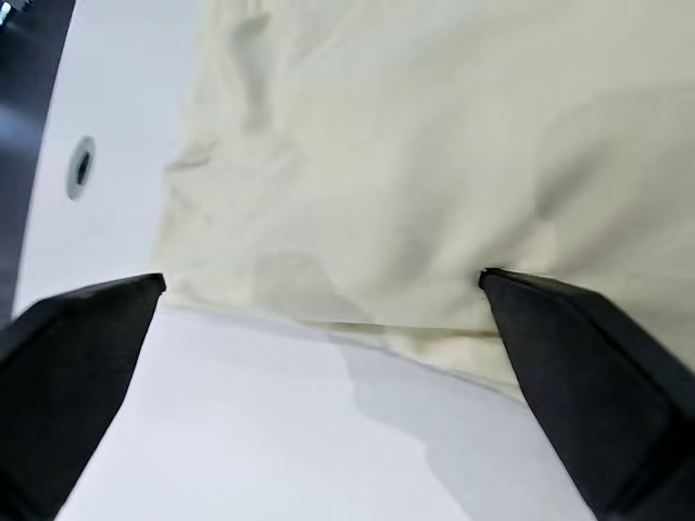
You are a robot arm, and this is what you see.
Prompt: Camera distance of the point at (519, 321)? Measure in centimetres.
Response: 7.8 centimetres

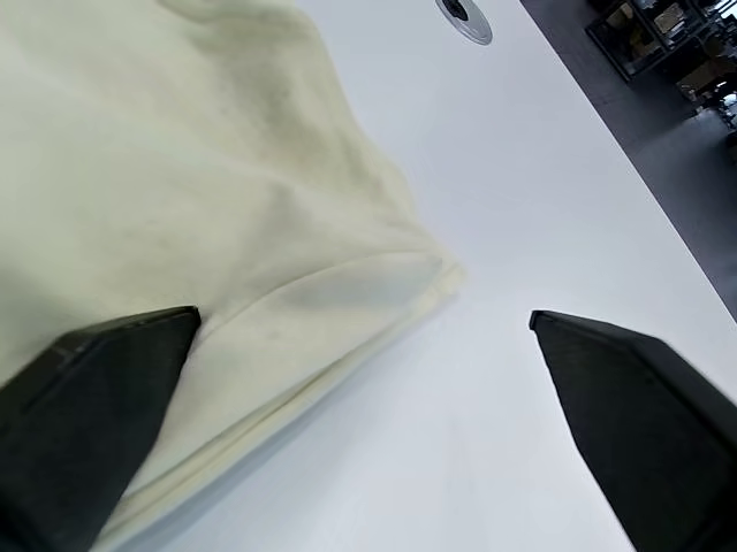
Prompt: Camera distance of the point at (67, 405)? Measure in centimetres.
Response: 5.7 centimetres

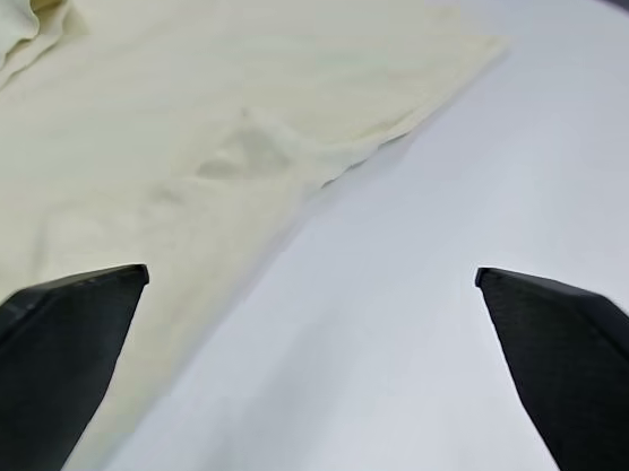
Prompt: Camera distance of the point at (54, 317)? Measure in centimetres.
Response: 6.5 centimetres

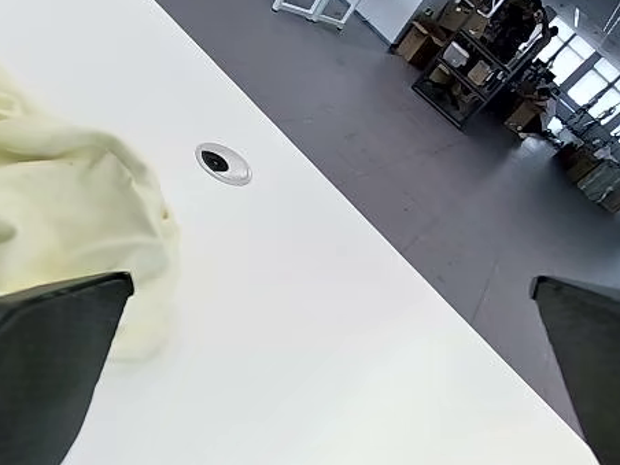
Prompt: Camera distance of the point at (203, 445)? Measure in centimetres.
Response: 23.0 centimetres

